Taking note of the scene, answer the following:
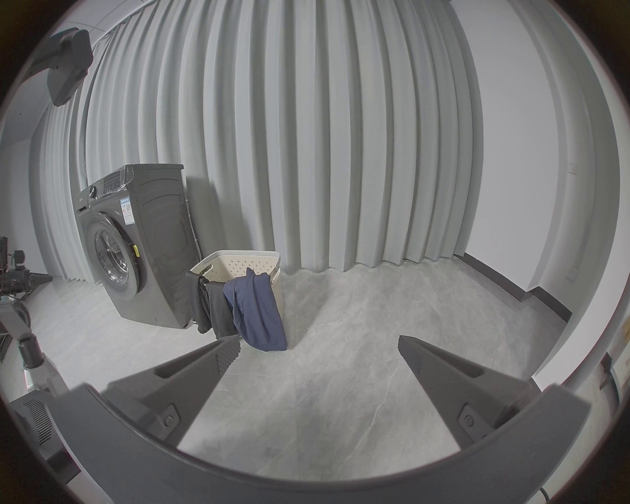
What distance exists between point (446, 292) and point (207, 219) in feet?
5.547

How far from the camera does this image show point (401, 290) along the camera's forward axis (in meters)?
1.039

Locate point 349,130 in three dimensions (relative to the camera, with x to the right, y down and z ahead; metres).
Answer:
(0.200, -0.710, 0.864)

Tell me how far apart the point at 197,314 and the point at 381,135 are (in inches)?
54.53

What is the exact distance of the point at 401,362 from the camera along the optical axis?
58.6 centimetres

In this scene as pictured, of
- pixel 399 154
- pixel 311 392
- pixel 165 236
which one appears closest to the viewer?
pixel 311 392

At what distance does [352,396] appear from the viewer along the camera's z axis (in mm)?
485

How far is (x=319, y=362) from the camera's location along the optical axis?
2.046 ft

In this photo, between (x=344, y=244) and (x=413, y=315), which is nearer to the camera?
(x=413, y=315)

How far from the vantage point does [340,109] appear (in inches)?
32.75

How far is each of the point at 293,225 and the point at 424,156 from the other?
3.441 feet

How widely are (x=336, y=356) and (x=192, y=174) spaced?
1284 mm

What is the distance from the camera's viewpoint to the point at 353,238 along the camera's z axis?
47.20 inches

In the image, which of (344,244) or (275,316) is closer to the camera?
(275,316)

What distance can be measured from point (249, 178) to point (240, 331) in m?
0.829

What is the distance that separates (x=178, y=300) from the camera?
727 mm

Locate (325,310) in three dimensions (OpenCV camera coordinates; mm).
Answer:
(54, 325, 907)

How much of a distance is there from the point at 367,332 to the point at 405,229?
2.625ft

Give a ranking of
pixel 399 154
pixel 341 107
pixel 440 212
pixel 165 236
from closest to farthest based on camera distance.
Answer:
1. pixel 165 236
2. pixel 341 107
3. pixel 399 154
4. pixel 440 212

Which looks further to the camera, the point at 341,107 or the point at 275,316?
the point at 341,107

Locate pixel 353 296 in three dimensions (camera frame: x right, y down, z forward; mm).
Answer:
(232, 272, 1014)

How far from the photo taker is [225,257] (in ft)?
2.736

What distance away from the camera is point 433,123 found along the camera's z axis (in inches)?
34.29
